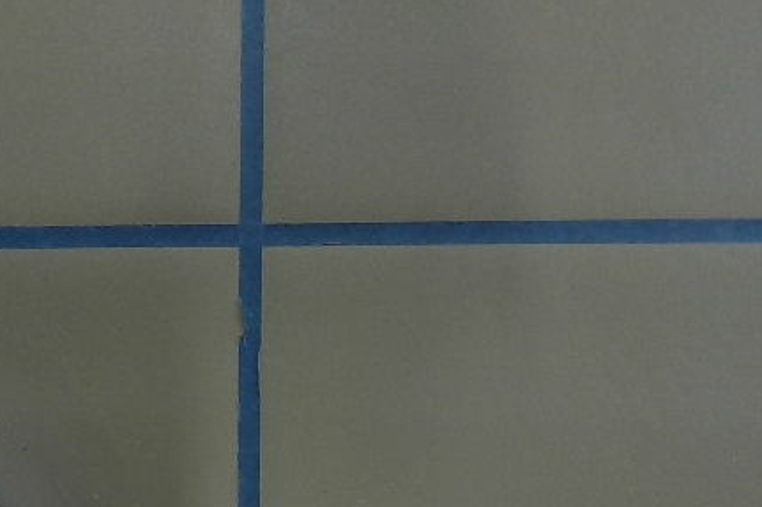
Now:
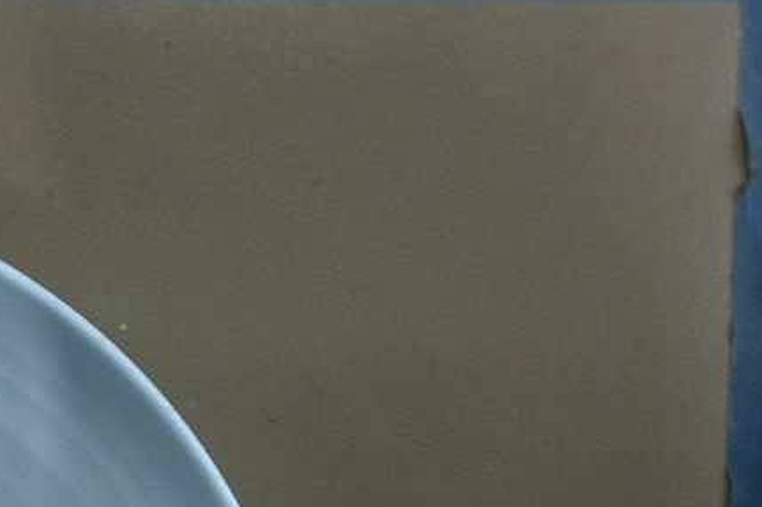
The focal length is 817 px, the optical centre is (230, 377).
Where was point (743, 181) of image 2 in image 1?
[242, 333]
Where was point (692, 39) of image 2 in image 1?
[216, 266]
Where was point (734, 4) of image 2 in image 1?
[235, 249]
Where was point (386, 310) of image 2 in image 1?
[76, 396]
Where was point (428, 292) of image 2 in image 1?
[95, 387]
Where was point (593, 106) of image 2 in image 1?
[170, 299]
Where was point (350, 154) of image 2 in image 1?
[58, 323]
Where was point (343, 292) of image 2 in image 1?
[56, 388]
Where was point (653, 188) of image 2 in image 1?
[199, 337]
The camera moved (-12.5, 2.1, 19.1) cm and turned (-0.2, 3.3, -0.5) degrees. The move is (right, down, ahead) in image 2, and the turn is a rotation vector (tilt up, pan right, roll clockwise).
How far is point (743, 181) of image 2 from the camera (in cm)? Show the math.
Same point in image 1: (242, 333)
Lens distortion: small
With the camera's turn undone = (242, 333) rotated by (0.2, -3.3, 0.5) degrees = (195, 330)
Disparity in x = 195 - 743 = -548 px
Pixels from centre = 195 - 230 = -35 px
Depth = (focal length * move right - pixels from centre * move ahead) / disparity = (817 * (-12.5) - (-35) * 19.1) / (-548) = (-10212.5 - (-668.5)) / (-548) = -9544 / (-548) = 17.4 cm
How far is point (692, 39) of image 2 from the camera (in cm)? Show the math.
Same point in image 1: (216, 266)
Lens distortion: small
With the camera's turn undone = (216, 266) rotated by (0.2, -3.3, 0.5) degrees = (170, 262)
Disparity in x = 170 - 692 = -522 px
Pixels from centre = 170 - 230 = -60 px
Depth = (focal length * move right - pixels from centre * move ahead) / disparity = (817 * (-12.5) - (-60) * 19.1) / (-522) = (-10212.5 - (-1146)) / (-522) = -9066.5 / (-522) = 17.4 cm
